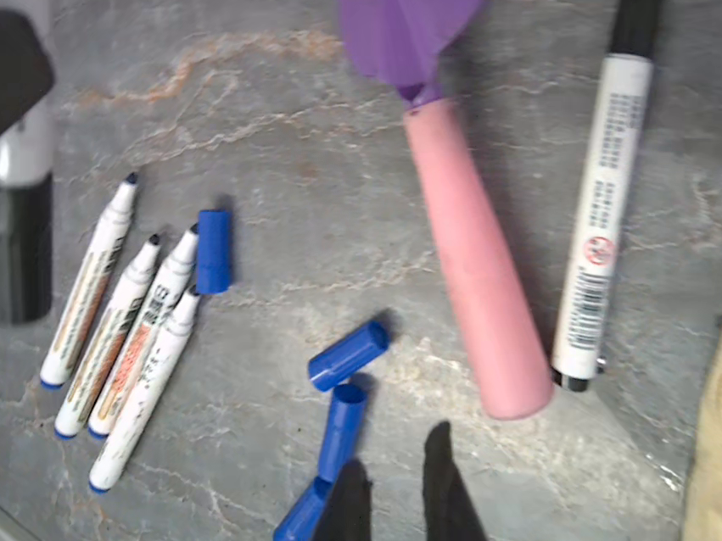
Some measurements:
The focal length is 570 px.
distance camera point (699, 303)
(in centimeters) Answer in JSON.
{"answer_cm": 17.9}
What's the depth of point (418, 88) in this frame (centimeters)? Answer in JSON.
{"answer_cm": 18.0}
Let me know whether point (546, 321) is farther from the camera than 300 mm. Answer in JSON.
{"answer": false}
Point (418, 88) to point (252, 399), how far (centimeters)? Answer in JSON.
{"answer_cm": 16.1}
